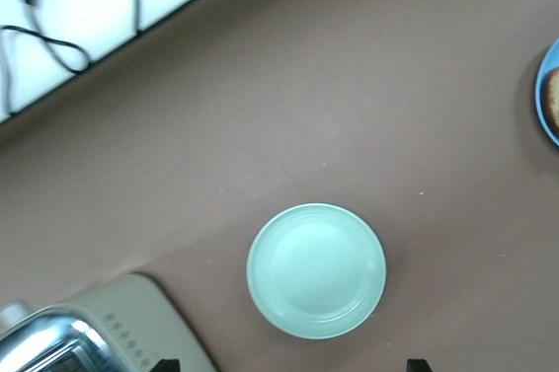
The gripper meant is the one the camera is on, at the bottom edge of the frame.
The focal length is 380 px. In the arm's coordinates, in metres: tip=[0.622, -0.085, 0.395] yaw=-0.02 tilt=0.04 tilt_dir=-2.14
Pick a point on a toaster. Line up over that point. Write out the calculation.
Toaster: pixel (75, 355)
Where the gripper would land: (317, 232)
Error right in the image: about -0.254 m
Error up in the image: about -0.101 m
Image right, in the arm's axes = (cos(yaw), sin(yaw)) = (cos(-0.02), sin(-0.02)) = (1.000, -0.020)
Image up, in the arm's axes = (-sin(yaw), cos(yaw)) = (0.020, 1.000)
Move = error right * image right + error up * image up = -0.254 * (1.000, -0.020) + (-0.101) * (0.020, 1.000) = (-0.256, -0.096) m
Goal = tip + move = (0.622, -0.085) + (-0.256, -0.096) = (0.366, -0.181) m
Length of the move = sqrt((-0.256)^2 + (-0.096)^2) = 0.273 m
Lined up to begin with (within 0.02 m)? 0.273 >= 0.02, so no
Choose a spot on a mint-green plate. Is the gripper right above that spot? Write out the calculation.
Mint-green plate: pixel (317, 262)
Where the gripper would land: (317, 232)
Error right in the image: about -0.001 m
Error up in the image: about -0.045 m
Image right, in the arm's axes = (cos(yaw), sin(yaw)) = (cos(-0.02), sin(-0.02)) = (1.000, -0.020)
Image up, in the arm's axes = (-sin(yaw), cos(yaw)) = (0.020, 1.000)
Move = error right * image right + error up * image up = -0.001 * (1.000, -0.020) + (-0.045) * (0.020, 1.000) = (-0.002, -0.045) m
Goal = tip + move = (0.622, -0.085) + (-0.002, -0.045) = (0.620, -0.130) m
Length of the move = sqrt((-0.002)^2 + (-0.045)^2) = 0.045 m
Lined up (within 0.02 m)? 0.045 >= 0.02, so no
